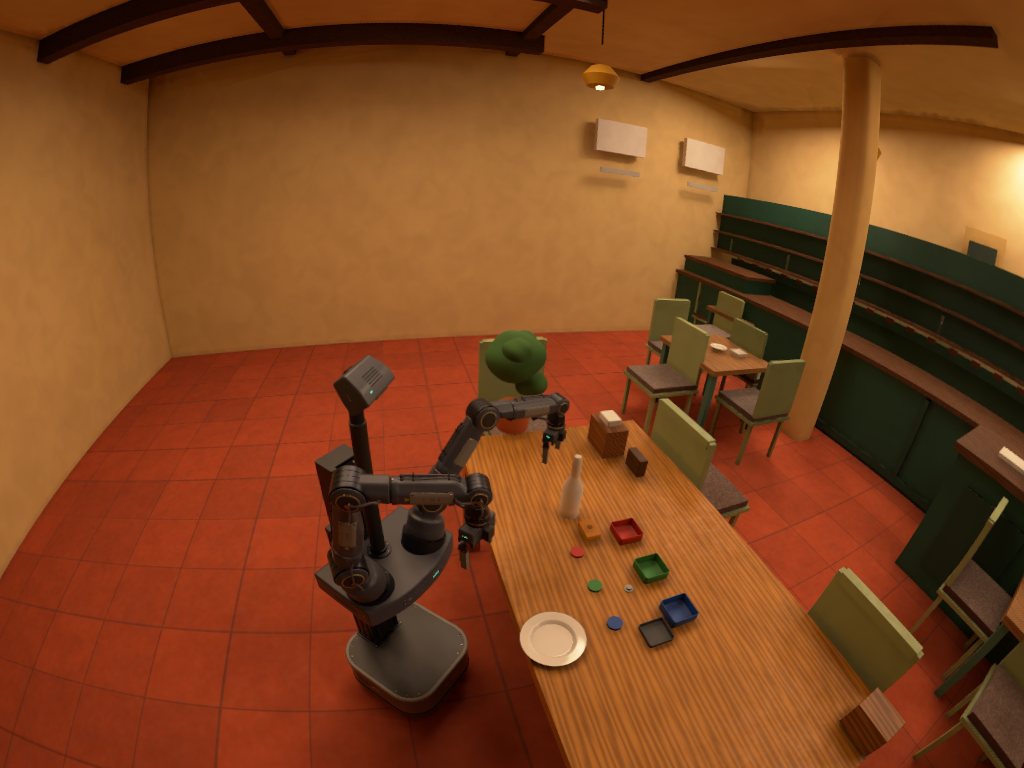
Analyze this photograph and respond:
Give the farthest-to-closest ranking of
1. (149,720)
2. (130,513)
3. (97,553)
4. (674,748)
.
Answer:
1. (130,513)
2. (97,553)
3. (149,720)
4. (674,748)

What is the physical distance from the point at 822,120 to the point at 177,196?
29.190 feet

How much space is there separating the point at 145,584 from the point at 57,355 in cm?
251.0

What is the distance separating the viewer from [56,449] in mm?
2368

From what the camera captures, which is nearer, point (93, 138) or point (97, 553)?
point (97, 553)

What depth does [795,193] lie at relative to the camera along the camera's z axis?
17.093ft

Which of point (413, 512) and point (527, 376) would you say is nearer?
point (413, 512)

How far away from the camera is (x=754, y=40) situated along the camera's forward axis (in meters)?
2.88

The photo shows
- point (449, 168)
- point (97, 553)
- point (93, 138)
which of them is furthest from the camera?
point (449, 168)

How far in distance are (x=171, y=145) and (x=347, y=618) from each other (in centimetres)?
579.8

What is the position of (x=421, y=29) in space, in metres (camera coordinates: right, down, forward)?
(-0.977, -3.826, 3.549)

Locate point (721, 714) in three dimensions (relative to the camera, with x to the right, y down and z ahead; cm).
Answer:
(64.6, 101.9, 96.3)

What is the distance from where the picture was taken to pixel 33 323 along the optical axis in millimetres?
2093

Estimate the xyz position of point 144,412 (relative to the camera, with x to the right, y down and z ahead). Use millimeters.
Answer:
(-4061, 315, 3615)

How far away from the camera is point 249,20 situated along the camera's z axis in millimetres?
2674

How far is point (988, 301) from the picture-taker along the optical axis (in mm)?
2362

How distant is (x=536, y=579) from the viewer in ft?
4.93

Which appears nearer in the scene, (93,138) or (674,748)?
(674,748)

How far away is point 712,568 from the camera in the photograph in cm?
153.8

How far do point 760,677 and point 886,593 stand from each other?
7.010ft

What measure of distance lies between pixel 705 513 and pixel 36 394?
198.73 inches

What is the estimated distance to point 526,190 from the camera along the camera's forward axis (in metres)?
5.40

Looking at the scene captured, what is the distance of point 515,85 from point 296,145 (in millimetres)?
2865
